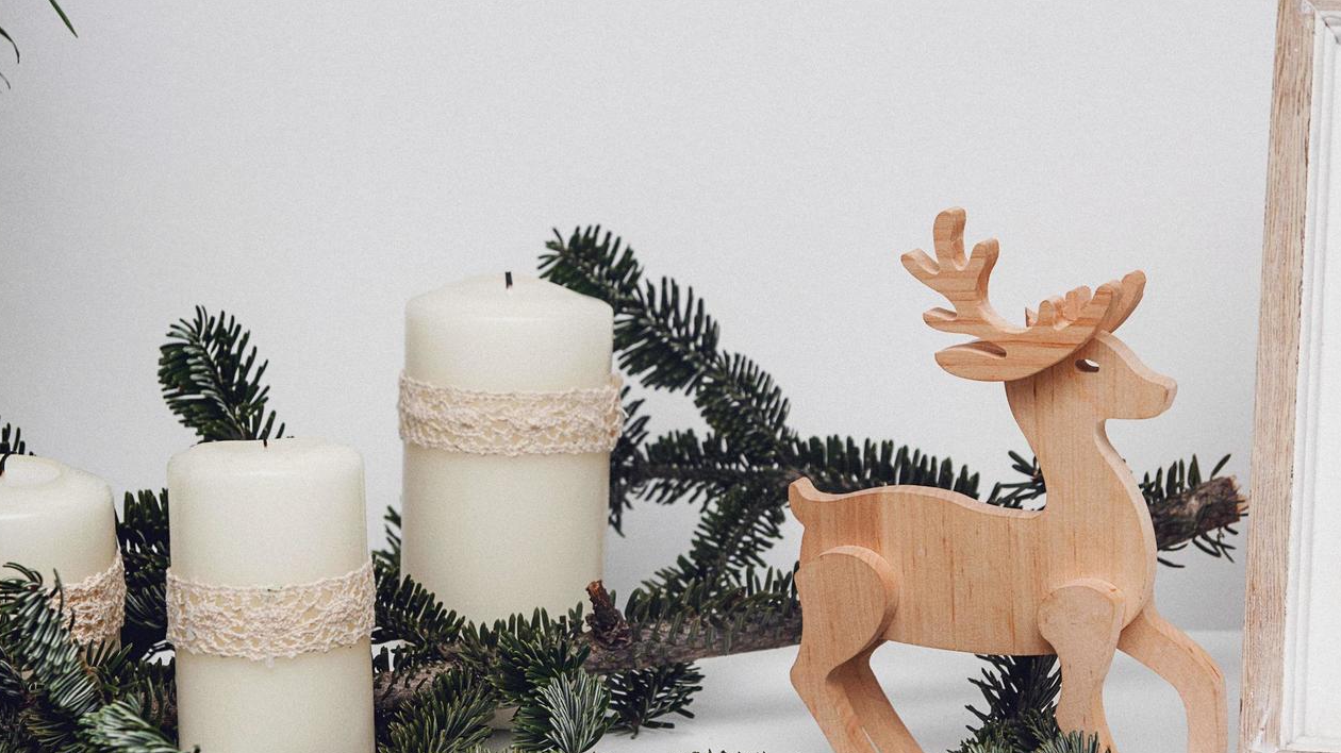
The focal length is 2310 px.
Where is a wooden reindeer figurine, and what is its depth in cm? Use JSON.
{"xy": [1000, 548], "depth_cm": 77.9}
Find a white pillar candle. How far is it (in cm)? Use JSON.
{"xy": [260, 563], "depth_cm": 75.6}
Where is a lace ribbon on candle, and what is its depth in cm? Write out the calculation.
Position in the image: (510, 419)
Edge pixels: (397, 415), (623, 422)
Span in the image = √((623 − 397)² + (422 − 415)²) = 226 px
Physical span ≈ 8.4 cm
Distance from the camera = focal length × physical span / span in the image = 2310 × 8.4 / 226 = 85.9 cm
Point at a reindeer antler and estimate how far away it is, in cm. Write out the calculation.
Position in the image: (992, 329)
Edge pixels: (904, 266), (1113, 329)
Span in the image = √((1113 − 904)² + (329 − 266)²) = 218 px
Physical span ≈ 7.2 cm
Distance from the camera = focal length × physical span / span in the image = 2310 × 7.2 / 218 = 76.3 cm
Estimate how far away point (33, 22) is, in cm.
105.3
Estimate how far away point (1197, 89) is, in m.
1.048
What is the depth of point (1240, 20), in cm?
104.1
